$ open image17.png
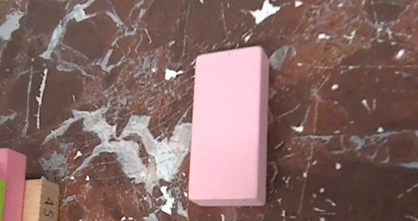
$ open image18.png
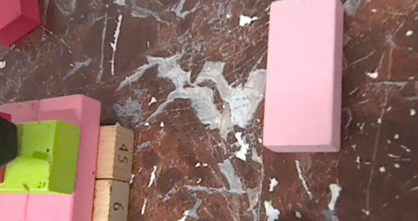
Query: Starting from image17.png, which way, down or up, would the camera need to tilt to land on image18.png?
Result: Down
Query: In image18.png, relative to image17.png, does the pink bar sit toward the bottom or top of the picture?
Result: Top
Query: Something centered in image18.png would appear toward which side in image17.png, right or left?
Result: Left
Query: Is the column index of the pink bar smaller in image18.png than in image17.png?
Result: No
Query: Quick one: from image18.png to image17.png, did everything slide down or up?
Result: Down
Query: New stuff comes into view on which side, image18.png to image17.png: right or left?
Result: Right
